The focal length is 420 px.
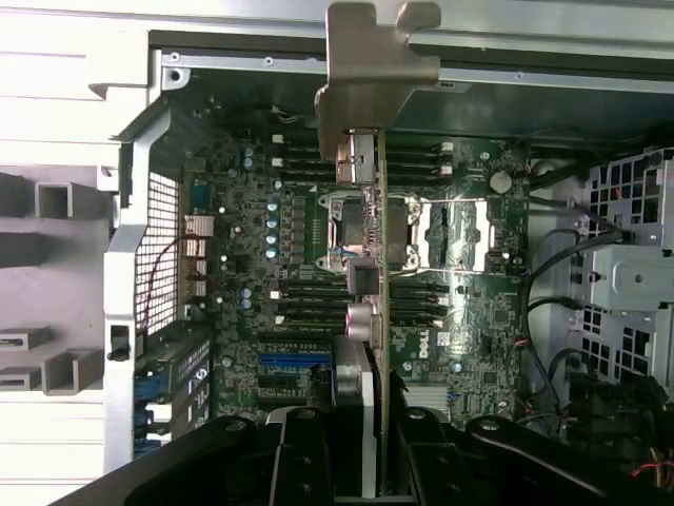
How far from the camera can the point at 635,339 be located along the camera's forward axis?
1.076 feet

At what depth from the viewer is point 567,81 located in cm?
22.8

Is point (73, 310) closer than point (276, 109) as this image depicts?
No

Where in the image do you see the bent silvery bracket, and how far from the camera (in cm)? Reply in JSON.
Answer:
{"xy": [374, 73], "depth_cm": 9.7}

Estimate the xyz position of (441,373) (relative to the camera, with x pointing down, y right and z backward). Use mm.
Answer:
(107, 97, -382)

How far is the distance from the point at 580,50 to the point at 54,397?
1.969ft

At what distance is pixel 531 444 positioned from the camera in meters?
0.094

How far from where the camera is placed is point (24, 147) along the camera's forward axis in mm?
381

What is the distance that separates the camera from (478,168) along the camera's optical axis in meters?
0.375

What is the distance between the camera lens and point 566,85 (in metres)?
0.228

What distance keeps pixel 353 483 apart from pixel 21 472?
1.424ft

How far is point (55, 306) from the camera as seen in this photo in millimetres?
382

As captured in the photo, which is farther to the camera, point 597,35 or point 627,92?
point 597,35

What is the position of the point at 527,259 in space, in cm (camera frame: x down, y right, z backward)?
(0.2, 17.7, -38.2)

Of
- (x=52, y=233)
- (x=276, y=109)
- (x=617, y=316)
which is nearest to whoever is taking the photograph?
(x=276, y=109)

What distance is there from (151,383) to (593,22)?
489 mm

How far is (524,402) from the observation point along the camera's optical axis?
38.3 centimetres

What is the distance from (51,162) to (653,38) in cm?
58.1
